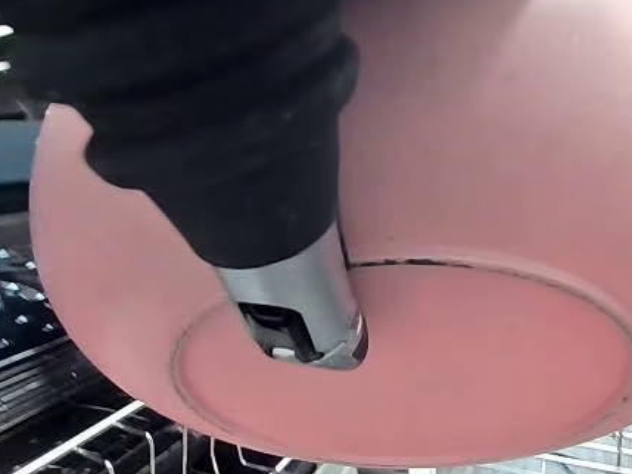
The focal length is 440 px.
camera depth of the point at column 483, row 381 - 12.3 centimeters
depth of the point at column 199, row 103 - 5.0 centimeters
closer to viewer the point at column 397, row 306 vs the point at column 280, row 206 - the point at column 280, row 206
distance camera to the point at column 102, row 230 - 10.3 centimeters
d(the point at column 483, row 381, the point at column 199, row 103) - 11.1 centimeters
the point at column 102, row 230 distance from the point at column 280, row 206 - 5.8 centimeters
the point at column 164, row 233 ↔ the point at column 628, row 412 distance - 14.0 centimeters
